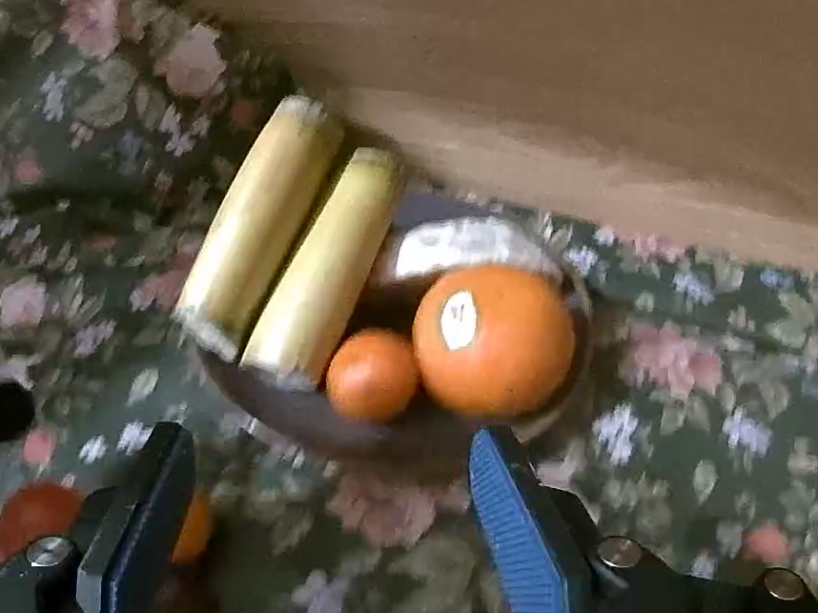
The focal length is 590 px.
Cropping steadily from the right border, which object starts losing pixels first: the tomato located at x=36, y=516 or the small mandarin located at x=372, y=376? Answer: The small mandarin
If a vertical line swept across the image from left to right, which would it hit last: the small mandarin located at x=372, y=376 or the tomato located at x=36, y=516? Answer: The small mandarin
If fog creeps into the image from the top edge, which of the small mandarin located at x=372, y=376 or the tomato located at x=36, y=516 is swallowed first? Answer: The small mandarin
